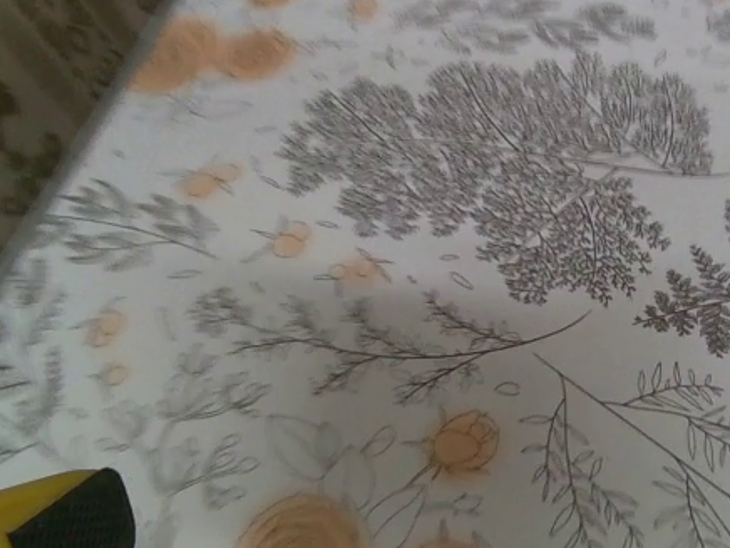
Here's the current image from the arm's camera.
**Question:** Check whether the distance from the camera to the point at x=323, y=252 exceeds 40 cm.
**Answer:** No.

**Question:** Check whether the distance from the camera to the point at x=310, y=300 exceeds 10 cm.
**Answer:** Yes.

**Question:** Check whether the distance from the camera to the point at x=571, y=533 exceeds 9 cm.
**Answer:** Yes.

